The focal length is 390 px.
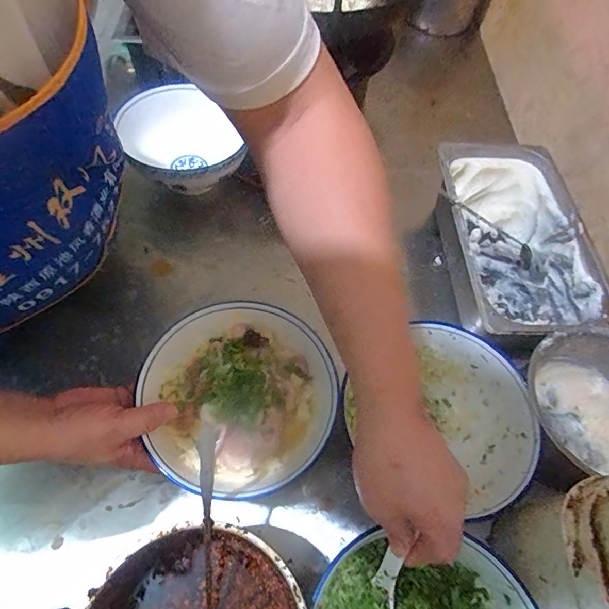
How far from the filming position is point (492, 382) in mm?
455

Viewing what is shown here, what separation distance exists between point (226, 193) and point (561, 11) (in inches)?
26.62

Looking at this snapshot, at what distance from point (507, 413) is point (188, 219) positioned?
521 mm

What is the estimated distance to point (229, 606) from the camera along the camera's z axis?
0.35 meters

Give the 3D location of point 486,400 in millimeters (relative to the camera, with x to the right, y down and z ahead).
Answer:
(211, 113, 459)

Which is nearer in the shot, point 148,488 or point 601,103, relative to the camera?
point 148,488

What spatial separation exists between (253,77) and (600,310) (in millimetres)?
472

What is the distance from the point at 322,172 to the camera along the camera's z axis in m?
0.29

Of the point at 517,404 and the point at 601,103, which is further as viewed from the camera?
the point at 601,103

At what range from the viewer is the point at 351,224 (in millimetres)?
291

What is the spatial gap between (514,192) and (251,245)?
16.32 inches

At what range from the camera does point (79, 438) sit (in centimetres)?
33.4

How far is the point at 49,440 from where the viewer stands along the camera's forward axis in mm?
328

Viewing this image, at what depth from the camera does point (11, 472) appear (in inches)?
16.98

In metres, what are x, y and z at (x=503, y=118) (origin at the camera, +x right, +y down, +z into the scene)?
(0.396, -0.370, 0.819)

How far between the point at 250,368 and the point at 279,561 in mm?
181

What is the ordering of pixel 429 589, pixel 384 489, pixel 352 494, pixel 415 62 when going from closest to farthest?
pixel 384 489, pixel 429 589, pixel 352 494, pixel 415 62

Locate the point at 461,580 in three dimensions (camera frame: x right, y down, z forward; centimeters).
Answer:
(14.7, 26.0, 36.2)

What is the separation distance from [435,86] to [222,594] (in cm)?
106.1

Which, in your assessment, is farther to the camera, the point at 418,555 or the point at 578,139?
the point at 578,139

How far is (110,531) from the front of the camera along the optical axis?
40.8 centimetres

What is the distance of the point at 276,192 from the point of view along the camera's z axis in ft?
1.04

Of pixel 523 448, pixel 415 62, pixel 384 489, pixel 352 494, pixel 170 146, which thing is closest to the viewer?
pixel 384 489
